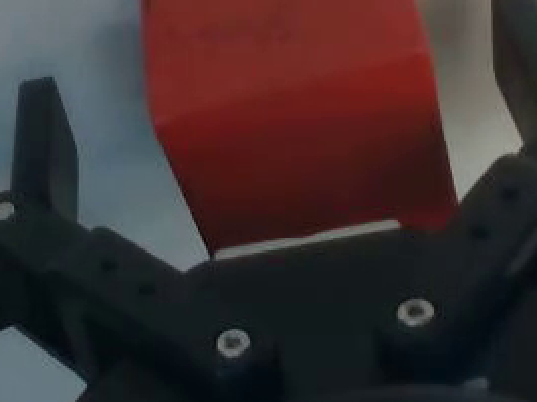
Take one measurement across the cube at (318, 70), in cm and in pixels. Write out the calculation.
True size ≈ 4.9 cm
Opposite edges: (147, 98), (430, 52)
Apparent size = √((430 − 147)² + (98 − 52)²) = 287 px
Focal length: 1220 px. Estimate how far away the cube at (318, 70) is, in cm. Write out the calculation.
Distance = focal length × true size / apparent size = 1220 × 4.9 / 287 = 20.8 cm
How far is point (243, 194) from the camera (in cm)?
22.8
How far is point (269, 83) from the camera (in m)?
0.21
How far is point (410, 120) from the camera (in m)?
0.21
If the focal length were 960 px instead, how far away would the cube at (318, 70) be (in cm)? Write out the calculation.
Distance = focal length × true size / apparent size = 960 × 4.9 / 287 = 16.4 cm
